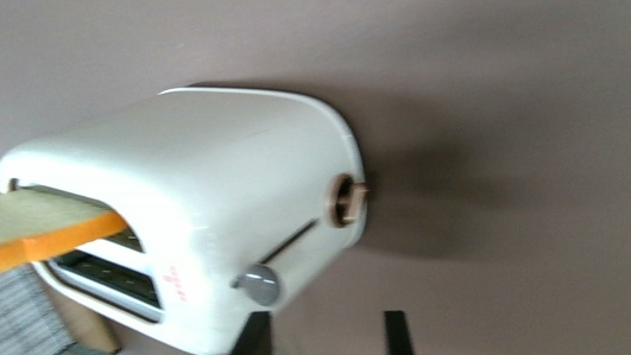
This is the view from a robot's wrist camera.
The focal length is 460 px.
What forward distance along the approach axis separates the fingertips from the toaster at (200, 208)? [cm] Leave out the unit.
8.5
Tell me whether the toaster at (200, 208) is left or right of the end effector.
left
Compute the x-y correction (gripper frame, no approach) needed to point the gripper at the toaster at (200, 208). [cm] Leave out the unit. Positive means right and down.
(-7.2, -2.1)
